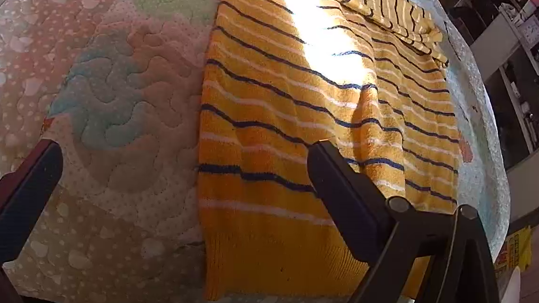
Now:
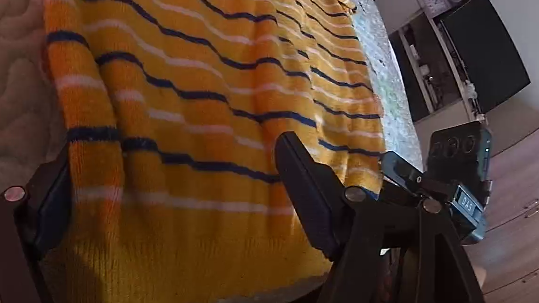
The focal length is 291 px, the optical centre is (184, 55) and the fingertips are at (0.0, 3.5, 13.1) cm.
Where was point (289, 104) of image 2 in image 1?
[383, 152]
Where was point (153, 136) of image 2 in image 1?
[279, 172]
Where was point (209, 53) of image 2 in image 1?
[327, 118]
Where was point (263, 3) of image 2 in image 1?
[367, 74]
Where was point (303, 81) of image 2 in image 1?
[396, 134]
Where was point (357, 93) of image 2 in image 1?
[443, 144]
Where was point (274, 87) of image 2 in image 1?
[373, 140]
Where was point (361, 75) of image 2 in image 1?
[448, 127]
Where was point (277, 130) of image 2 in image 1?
[374, 171]
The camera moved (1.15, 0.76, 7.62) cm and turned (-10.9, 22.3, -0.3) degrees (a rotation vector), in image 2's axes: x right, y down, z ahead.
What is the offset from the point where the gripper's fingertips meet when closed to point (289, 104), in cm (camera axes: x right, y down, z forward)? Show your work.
In image 1: (383, 152)
Lens distortion: too large to triangulate
Depth by eye ≈ 17.9 cm
Right of the camera ≈ 6.8 cm
Down from the camera ≈ 3.1 cm
From the fingertips = (right, down, depth) - fingertips = (6.8, 3.1, 17.9) - (0.0, 3.5, 13.1) = (6.8, -0.4, 4.8) cm
Between the fingers? no
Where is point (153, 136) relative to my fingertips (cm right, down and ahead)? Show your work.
In image 1: (279, 172)
Lens distortion: too large to triangulate
Depth by eye ≈ 12.3 cm
Right of the camera = (x - centre x) × depth / focal length = (153 - 184) × 12.3 / 291 = -1.3 cm
Down from the camera = (y - centre y) × depth / focal length = (136 - 55) × 12.3 / 291 = 3.4 cm
From the fingertips = (right, down, depth) - fingertips = (-1.3, 3.4, 12.3) - (0.0, 3.5, 13.1) = (-1.3, -0.1, -0.8) cm
Between the fingers? yes
